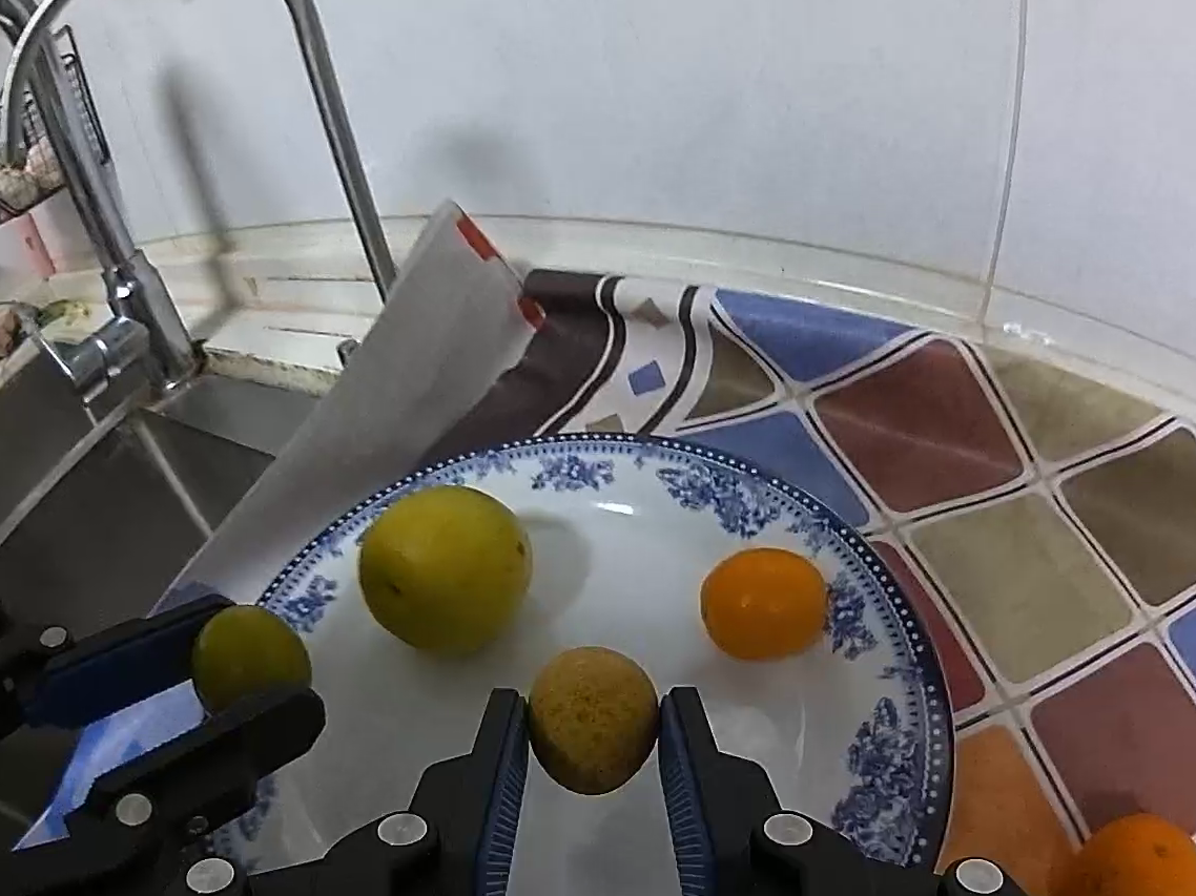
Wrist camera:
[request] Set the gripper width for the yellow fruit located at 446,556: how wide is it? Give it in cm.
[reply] Approximately 4.7 centimetres
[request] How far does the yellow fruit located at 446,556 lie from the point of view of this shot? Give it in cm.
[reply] Approximately 16.8 centimetres
